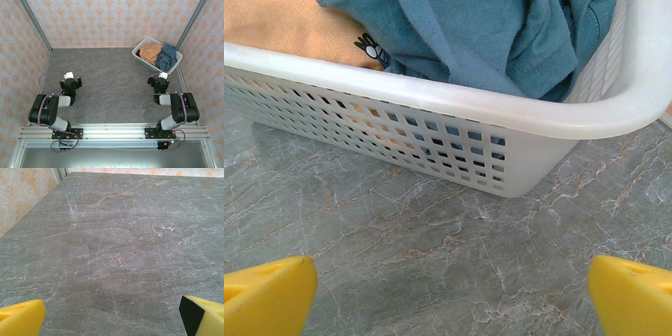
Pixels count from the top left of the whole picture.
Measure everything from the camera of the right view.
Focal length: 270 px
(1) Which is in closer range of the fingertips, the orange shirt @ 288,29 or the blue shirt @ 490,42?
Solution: the blue shirt
